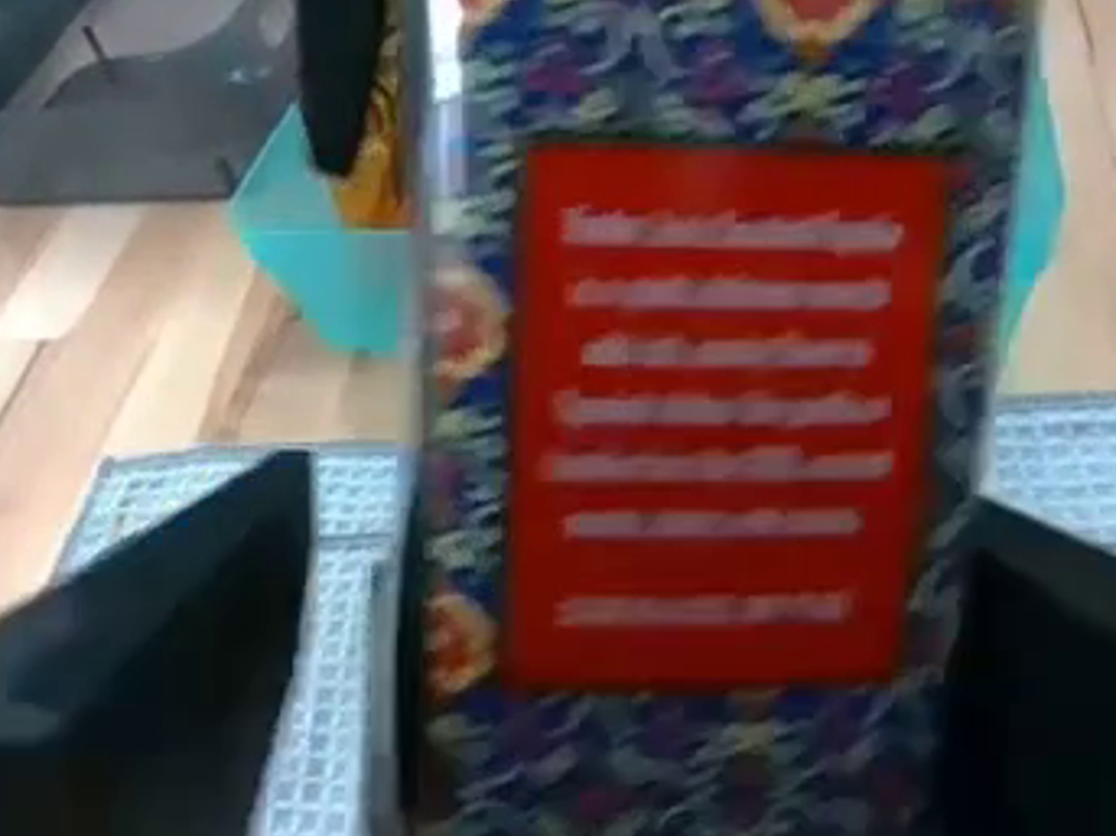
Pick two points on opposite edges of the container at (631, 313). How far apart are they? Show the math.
Actual size: about 4.0 cm
Opposite edges: (421, 313), (1000, 313)
Apparent size = 1000 - 421 = 579 px
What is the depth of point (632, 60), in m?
0.068
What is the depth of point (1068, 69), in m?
0.405
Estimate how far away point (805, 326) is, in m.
0.071
